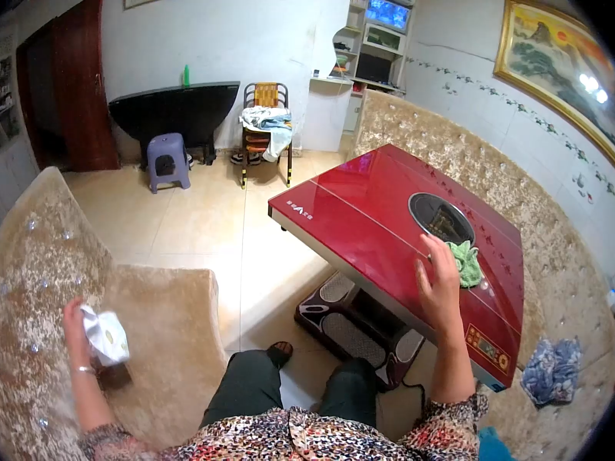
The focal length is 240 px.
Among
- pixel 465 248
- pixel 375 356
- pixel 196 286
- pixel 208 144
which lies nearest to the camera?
pixel 465 248

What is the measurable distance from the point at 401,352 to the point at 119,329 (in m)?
1.08

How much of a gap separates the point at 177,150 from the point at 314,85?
123.9cm

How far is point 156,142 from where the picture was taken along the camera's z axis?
1.44m

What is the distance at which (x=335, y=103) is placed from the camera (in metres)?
1.92

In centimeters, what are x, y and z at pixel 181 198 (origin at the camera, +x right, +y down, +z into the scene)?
(-95.5, -24.8, 160.8)

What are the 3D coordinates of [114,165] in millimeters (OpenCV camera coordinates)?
(-1983, -688, 1775)

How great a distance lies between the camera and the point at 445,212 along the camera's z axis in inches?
83.45

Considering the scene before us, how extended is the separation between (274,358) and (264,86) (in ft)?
5.97

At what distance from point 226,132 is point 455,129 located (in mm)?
1859

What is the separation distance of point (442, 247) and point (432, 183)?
6.519 ft

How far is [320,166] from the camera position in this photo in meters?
2.23

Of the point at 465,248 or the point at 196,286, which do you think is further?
the point at 196,286

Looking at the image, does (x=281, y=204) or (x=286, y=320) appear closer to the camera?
(x=281, y=204)

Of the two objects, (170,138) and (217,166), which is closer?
(170,138)

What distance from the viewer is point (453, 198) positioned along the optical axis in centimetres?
187.0

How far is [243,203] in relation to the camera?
5.351 ft

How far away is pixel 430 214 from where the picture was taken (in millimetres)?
2202

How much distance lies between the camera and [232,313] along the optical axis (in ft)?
3.44

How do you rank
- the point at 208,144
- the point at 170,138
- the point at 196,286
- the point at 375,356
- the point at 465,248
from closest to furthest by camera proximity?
the point at 465,248 < the point at 196,286 < the point at 375,356 < the point at 170,138 < the point at 208,144

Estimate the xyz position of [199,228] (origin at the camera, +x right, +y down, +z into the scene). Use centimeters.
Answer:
(-70.6, -1.3, 144.1)

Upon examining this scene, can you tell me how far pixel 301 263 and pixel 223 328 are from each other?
1.795ft

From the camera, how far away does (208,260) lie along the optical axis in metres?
1.25
